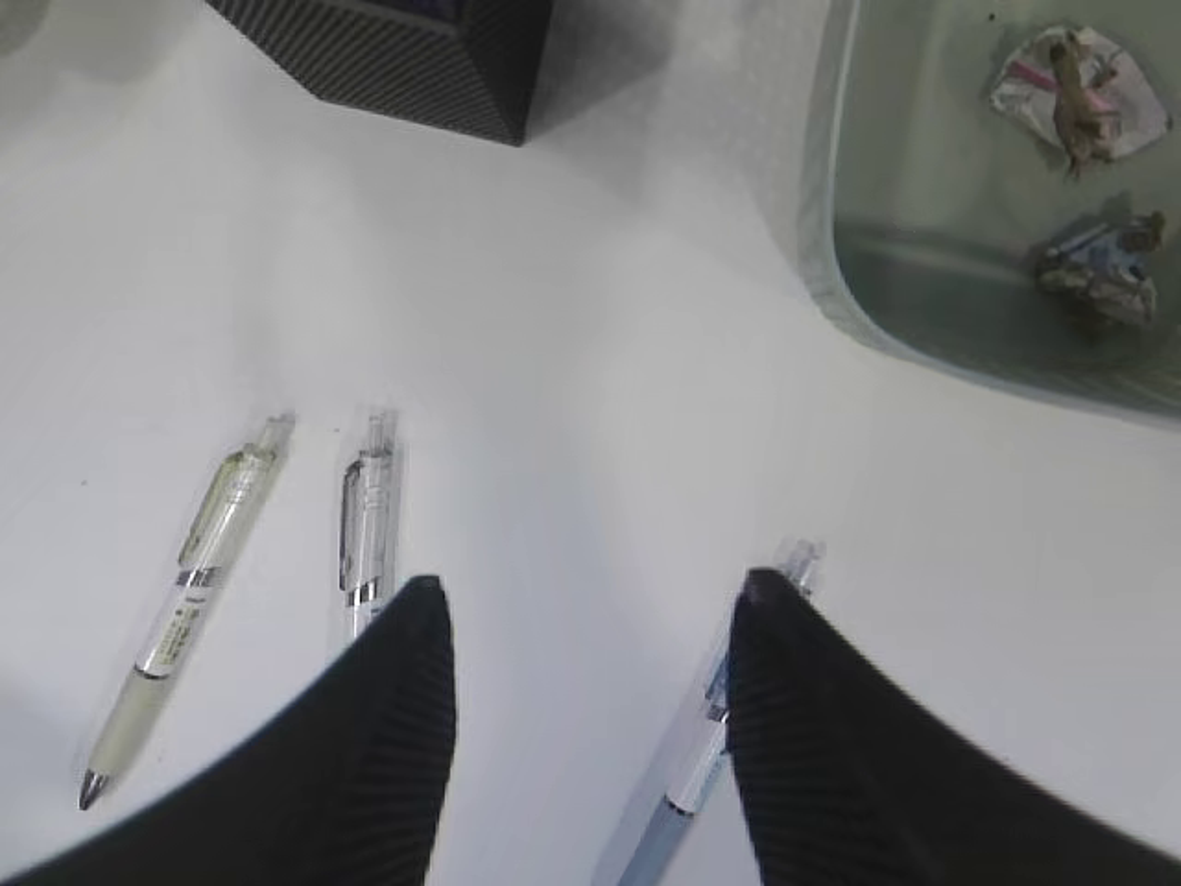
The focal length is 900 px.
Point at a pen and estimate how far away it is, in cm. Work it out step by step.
Position in the image: (366, 497)
Opposite edges: (339, 526), (389, 530)
Apparent span = √((389 − 339)² + (530 − 526)²) = 50 px
Real span ≈ 1.6 cm
Depth = focal length × real span / apparent span = 900 × 1.6 / 50 = 28.8 cm
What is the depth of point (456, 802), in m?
0.315
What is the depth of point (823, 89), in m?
0.248
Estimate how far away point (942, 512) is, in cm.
30.4
